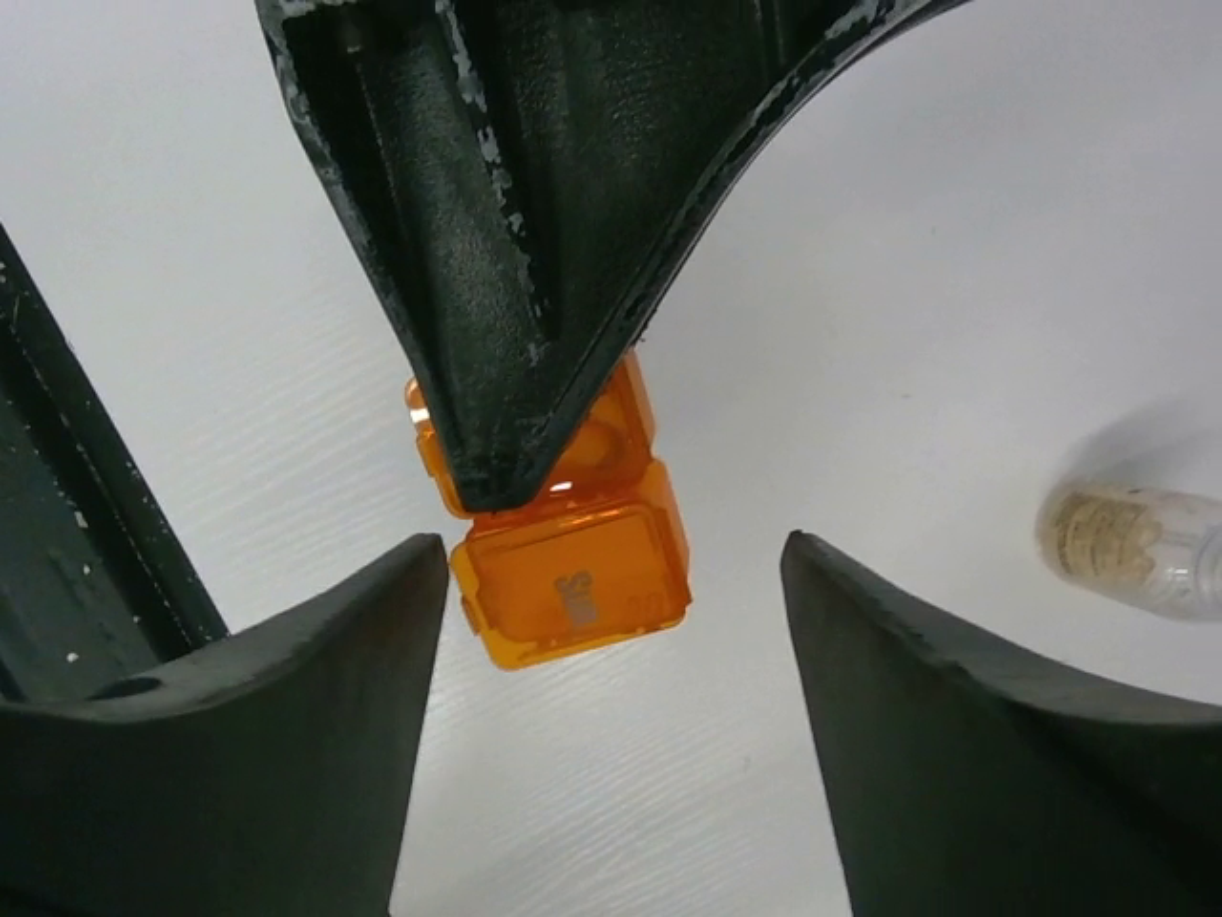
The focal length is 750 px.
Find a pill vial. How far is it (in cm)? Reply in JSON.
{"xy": [1138, 545], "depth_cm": 29.5}
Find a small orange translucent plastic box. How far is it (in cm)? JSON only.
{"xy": [566, 574], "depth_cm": 13.3}
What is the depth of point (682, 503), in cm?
33.2
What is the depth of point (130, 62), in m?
0.297
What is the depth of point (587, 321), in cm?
11.2
